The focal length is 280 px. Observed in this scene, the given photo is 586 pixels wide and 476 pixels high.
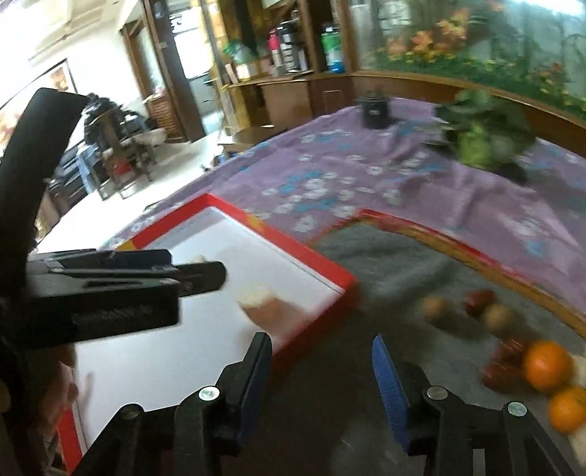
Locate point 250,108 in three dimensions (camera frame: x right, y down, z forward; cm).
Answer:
(-35.7, -106.0, 207.0)

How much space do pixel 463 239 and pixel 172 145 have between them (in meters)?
4.194

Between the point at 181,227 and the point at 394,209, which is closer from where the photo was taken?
the point at 394,209

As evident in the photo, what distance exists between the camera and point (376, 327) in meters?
0.183

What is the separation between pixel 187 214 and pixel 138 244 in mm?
77

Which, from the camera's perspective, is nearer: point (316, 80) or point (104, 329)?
point (104, 329)

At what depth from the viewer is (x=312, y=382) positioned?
0.160m

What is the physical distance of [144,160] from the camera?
3.147m

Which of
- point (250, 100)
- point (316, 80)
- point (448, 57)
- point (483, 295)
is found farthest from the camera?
point (250, 100)

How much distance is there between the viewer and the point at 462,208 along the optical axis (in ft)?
0.865

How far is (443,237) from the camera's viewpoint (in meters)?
0.226

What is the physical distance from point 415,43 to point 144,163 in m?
3.168

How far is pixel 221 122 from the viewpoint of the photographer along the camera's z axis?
223.1cm

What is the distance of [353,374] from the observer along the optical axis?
16.0 centimetres

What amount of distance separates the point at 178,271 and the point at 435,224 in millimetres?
239

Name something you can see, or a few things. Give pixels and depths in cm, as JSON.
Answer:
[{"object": "grey mat", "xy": [360, 262], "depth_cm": 23.4}]

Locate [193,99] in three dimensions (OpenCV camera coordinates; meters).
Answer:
(-1.368, -1.900, 3.272)

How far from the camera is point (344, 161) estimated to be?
0.397m
